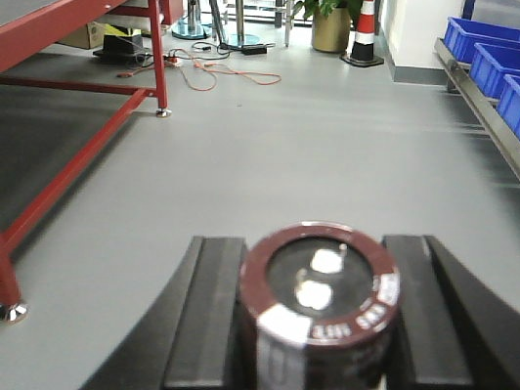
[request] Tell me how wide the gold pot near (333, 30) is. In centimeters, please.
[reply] 25
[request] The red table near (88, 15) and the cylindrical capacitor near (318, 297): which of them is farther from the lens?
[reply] red table
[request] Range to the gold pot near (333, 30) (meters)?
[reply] 3.35
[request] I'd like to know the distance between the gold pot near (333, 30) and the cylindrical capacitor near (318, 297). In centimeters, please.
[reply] 336
